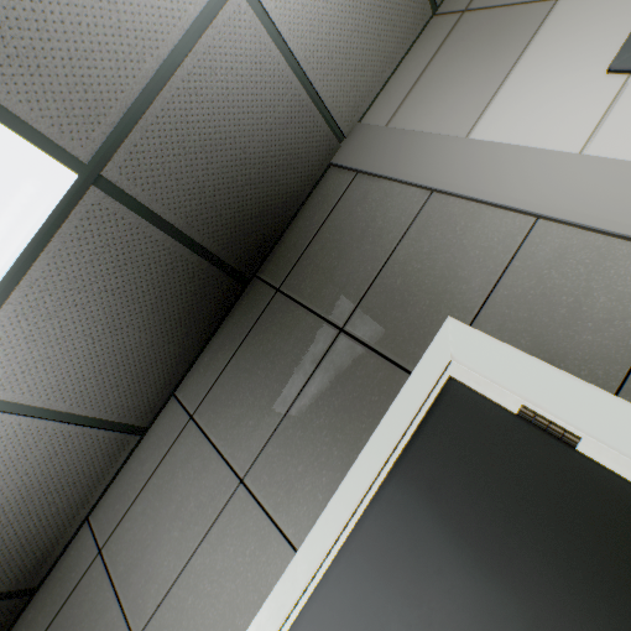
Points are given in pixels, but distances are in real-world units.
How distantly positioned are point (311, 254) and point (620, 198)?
52.0 inches

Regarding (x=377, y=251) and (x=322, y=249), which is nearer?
(x=377, y=251)

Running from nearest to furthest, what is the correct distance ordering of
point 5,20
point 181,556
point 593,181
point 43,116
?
point 5,20
point 43,116
point 593,181
point 181,556

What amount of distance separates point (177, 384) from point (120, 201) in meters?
1.07

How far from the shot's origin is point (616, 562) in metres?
1.12

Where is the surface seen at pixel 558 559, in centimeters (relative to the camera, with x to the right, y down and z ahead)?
(69, 69, 118)

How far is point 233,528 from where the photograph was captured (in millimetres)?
1755

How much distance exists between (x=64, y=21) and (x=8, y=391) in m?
1.42

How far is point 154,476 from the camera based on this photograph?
210 cm

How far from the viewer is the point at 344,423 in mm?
1672

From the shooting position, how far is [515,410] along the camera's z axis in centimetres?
138

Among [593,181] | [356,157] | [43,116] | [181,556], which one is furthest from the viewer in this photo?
[356,157]

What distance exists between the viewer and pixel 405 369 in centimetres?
163

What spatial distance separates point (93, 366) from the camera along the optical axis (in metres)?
1.84

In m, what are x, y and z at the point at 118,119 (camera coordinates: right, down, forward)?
(-0.76, -0.76, 1.46)

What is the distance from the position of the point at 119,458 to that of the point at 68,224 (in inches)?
51.8

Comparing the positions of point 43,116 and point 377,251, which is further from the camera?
point 377,251

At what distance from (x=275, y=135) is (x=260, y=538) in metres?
1.85

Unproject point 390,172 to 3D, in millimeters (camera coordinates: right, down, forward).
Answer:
(384, -741, 2008)

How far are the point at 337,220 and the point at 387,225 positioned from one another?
309 millimetres

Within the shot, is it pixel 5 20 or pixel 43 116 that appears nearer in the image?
pixel 5 20

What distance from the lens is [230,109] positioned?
5.71ft

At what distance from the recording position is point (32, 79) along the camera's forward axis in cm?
125
